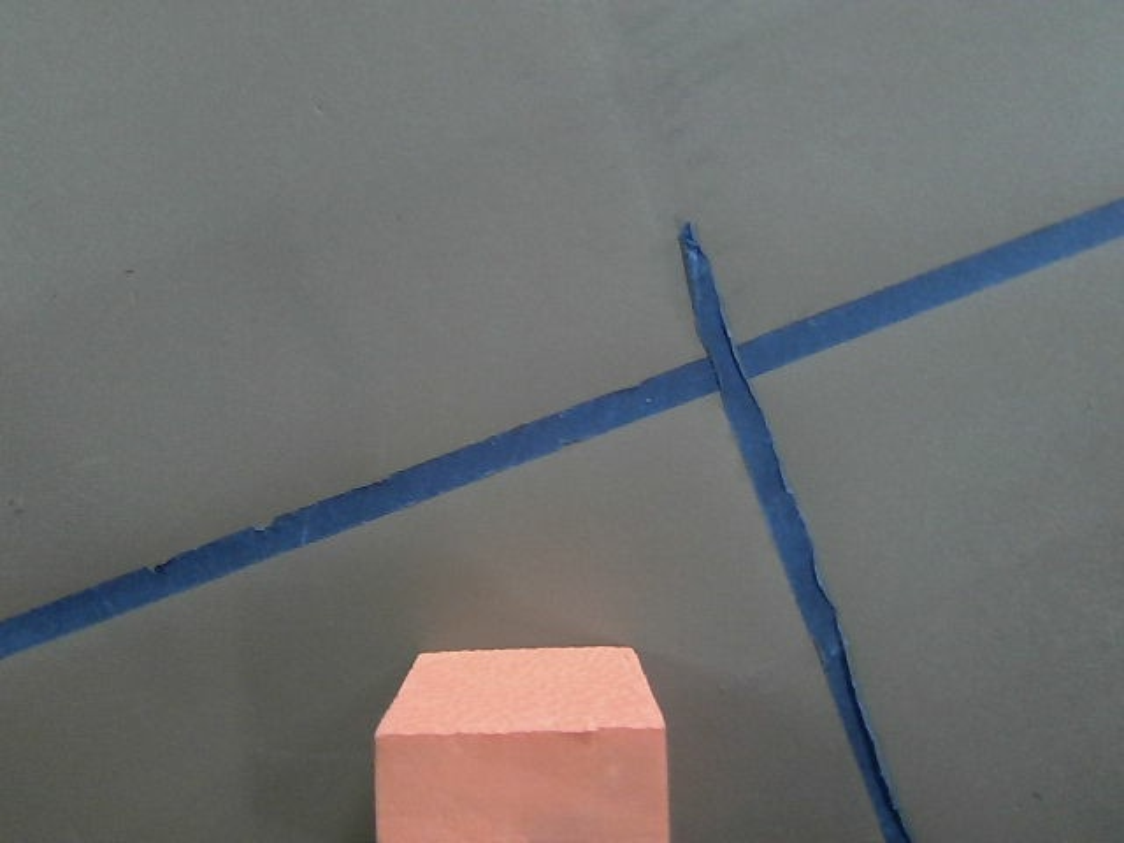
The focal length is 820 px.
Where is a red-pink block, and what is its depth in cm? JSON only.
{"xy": [501, 745], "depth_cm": 16.4}
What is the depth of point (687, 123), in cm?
22.2
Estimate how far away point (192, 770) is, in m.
0.223
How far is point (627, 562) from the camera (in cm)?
22.4
